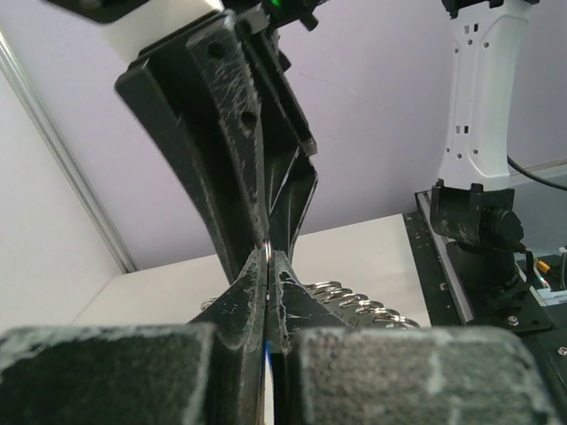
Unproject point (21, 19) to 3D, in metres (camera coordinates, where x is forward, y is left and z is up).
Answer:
(0.753, 0.529, 0.391)

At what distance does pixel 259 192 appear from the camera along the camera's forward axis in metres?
0.174

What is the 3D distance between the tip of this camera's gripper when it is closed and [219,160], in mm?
71

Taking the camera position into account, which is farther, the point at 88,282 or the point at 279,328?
the point at 88,282

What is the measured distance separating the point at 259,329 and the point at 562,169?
80.8 cm

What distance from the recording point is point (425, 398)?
30mm

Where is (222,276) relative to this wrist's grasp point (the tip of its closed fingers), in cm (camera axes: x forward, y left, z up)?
(61.1, 11.6, -11.0)

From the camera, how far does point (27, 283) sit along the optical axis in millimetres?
717

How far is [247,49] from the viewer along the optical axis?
0.174 meters

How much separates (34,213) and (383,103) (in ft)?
2.400

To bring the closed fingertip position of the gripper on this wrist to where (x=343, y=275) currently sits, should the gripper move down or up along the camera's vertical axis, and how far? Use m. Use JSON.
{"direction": "down", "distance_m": 0.086}

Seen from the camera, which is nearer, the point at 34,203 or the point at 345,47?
the point at 345,47

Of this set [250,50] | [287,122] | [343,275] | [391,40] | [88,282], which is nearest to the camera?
[250,50]

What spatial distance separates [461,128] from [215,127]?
1.076 ft

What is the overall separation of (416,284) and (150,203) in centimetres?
62.7

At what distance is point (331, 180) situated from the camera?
80.7 centimetres

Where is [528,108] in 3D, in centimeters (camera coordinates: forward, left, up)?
(68.9, -43.8, 18.6)

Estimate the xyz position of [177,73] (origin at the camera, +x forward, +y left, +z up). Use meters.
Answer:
(0.179, 0.050, 0.065)

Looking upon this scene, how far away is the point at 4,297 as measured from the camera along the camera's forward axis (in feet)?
2.198

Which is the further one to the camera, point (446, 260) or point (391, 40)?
point (391, 40)

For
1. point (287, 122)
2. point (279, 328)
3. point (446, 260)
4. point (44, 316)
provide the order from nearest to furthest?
1. point (279, 328)
2. point (287, 122)
3. point (446, 260)
4. point (44, 316)

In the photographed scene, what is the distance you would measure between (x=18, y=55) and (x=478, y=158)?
0.897 meters

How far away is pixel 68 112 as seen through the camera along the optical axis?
82.6 cm

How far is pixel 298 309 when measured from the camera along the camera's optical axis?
3.46 inches

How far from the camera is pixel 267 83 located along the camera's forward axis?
185 mm

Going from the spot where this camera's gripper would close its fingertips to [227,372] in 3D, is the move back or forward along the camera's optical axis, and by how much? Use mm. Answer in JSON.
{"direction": "back", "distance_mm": 105}

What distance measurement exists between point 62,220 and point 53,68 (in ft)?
1.065
